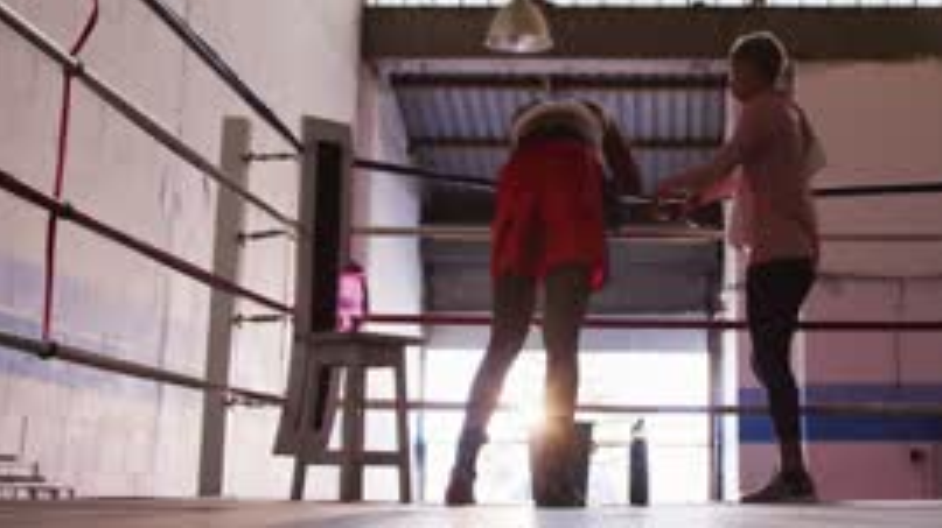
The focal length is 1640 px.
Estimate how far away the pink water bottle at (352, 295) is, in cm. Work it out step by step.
Opposite edges: (352, 259), (352, 331)
Real size ≈ 28.6 cm
Apparent size = 331 − 259 = 72 px
Distance = focal length × real size ÷ apparent size = 1640 × 28.6 ÷ 72 = 651.4 cm
